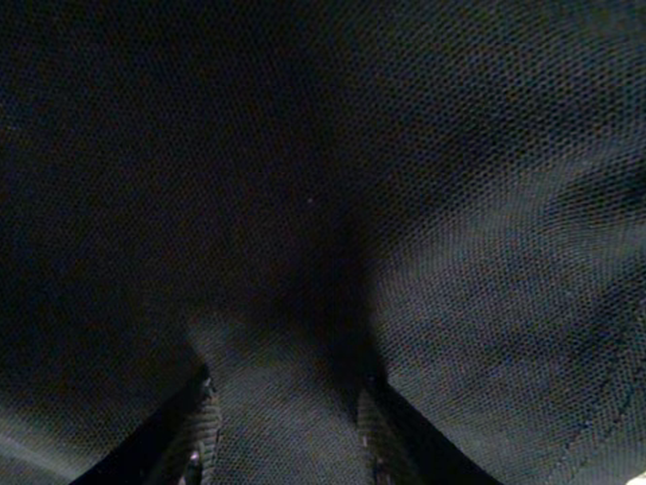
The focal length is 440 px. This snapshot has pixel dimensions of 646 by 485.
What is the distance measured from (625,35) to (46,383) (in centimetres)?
13.0

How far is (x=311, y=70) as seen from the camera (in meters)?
0.070

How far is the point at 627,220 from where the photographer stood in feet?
0.260

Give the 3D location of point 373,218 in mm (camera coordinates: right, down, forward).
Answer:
(9, -4, 79)

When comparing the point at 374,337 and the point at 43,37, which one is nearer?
the point at 43,37

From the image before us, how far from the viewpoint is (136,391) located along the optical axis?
9.9 centimetres

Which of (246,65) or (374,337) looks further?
(374,337)

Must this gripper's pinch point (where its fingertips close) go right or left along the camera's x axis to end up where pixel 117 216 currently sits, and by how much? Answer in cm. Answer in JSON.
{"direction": "left", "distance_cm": 3.1}

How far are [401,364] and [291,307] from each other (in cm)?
2.7

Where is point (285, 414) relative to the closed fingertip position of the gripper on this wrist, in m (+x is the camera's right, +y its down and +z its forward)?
(0.000, 0.005, 0.006)

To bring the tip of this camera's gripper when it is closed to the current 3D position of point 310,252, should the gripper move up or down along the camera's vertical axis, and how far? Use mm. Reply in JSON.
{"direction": "up", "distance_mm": 33}

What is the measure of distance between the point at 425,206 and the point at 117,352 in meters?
0.073

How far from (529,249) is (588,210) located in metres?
0.011

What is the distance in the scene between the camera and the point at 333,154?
7.6 centimetres

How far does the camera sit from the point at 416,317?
0.088 metres

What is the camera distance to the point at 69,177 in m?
0.078

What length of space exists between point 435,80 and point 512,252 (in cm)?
3.5

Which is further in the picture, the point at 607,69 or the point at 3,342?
the point at 3,342

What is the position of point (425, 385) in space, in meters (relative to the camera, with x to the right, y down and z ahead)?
(0.022, 0.031, 0.096)

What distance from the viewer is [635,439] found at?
9.5 cm

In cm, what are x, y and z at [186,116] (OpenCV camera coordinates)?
(-2.4, -2.2, 7.3)

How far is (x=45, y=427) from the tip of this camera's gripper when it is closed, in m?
0.063

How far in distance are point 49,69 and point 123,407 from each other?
0.076 metres

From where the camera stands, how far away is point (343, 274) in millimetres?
85

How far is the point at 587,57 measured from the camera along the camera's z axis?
6.8 centimetres
